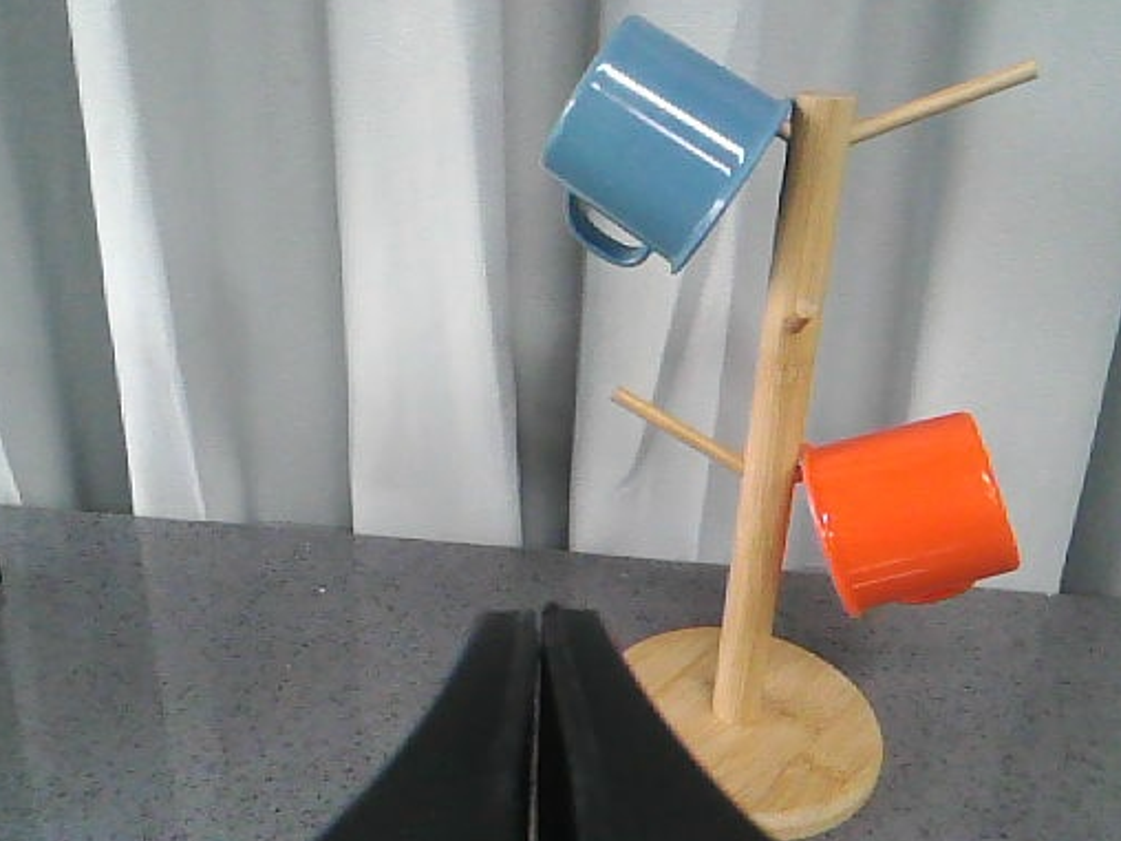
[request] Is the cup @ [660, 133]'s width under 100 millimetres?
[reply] yes
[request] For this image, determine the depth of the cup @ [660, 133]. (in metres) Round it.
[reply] 0.37
